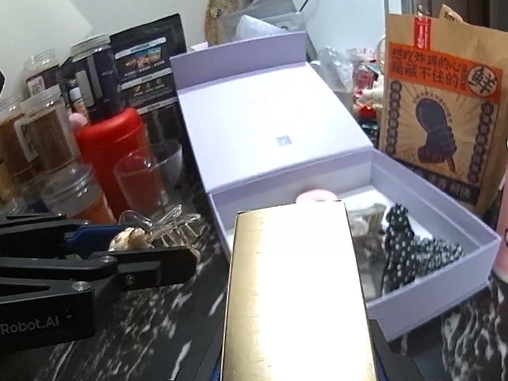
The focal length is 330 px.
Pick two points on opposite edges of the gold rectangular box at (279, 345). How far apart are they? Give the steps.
Actual size ≈ 4.3 cm
Opposite edges: (222, 350), (370, 339)
Size in the image = sqrt((370 - 222)^2 + (350 - 339)^2) = 148 px
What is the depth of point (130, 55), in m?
0.41
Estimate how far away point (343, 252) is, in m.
0.11
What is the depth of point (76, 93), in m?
0.41
